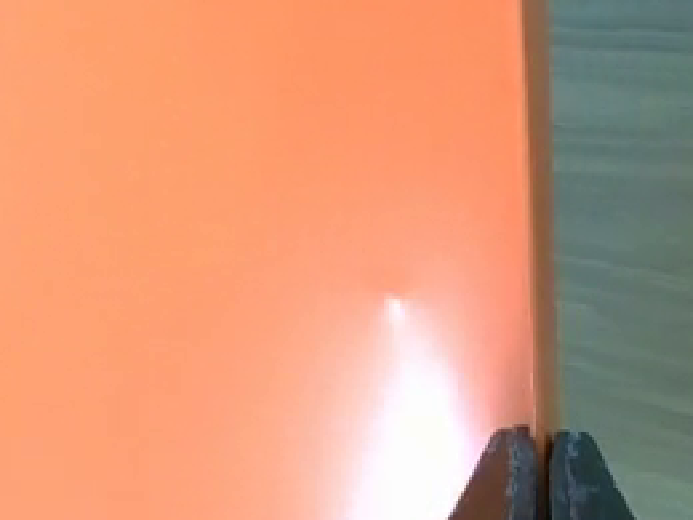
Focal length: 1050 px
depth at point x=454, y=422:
6.4in
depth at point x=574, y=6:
14.6in
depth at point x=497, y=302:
6.3in
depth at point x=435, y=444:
6.5in
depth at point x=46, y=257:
7.6in
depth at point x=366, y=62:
6.4in
